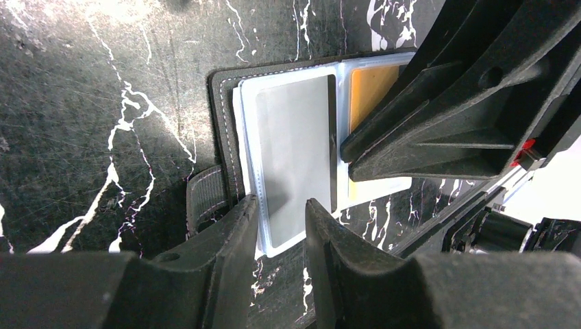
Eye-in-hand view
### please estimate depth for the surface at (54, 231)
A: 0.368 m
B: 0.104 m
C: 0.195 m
B

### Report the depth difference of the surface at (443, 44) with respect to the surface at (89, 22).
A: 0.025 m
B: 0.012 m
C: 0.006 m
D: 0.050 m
D

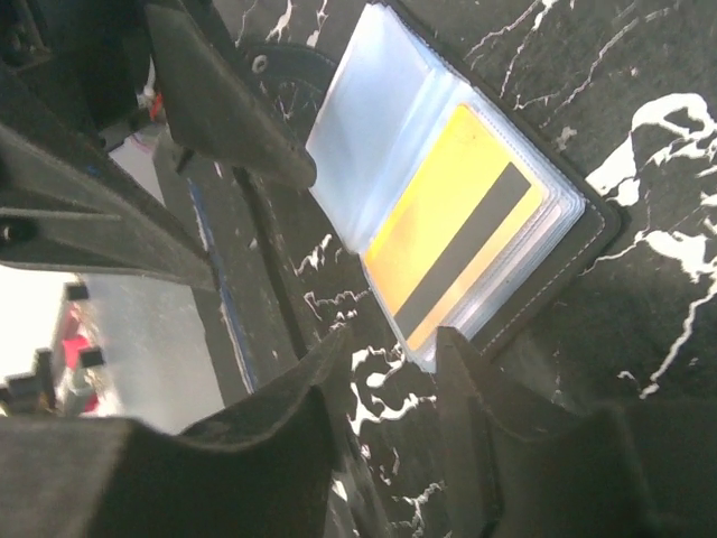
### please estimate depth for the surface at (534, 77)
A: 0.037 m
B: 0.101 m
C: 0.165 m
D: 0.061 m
C

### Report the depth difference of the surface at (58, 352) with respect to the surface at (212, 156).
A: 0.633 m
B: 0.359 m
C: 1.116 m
A

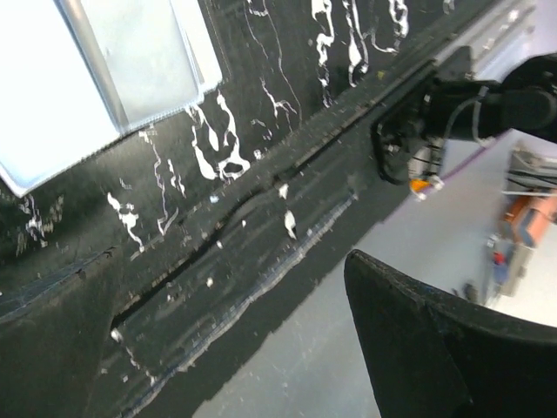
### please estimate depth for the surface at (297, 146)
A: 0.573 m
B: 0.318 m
B

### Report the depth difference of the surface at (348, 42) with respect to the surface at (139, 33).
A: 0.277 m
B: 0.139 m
B

